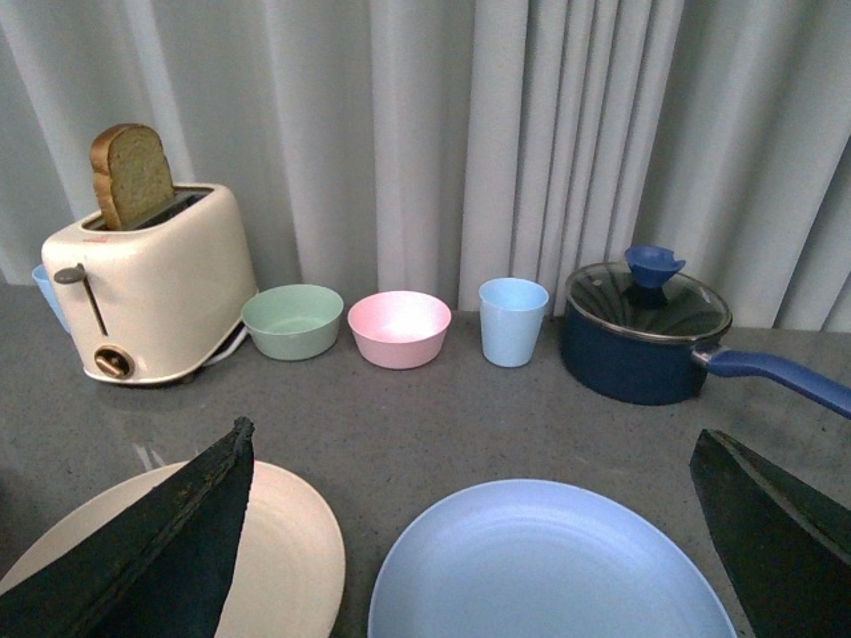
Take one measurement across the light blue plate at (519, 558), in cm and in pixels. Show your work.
Actual size ≈ 21.0 cm
Edge pixels: (386, 558), (688, 558)
Apparent size = 688 - 386 = 302 px
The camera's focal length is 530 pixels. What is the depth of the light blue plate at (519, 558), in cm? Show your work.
Distance = focal length · actual size / apparent size = 530 · 21.0 / 302 = 36.9 cm
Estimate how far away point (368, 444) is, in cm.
49.7
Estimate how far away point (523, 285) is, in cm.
61.9
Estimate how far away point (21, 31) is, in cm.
56.6
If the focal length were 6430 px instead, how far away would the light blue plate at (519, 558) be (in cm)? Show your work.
Distance = focal length · actual size / apparent size = 6430 · 21.0 / 302 = 447.1 cm
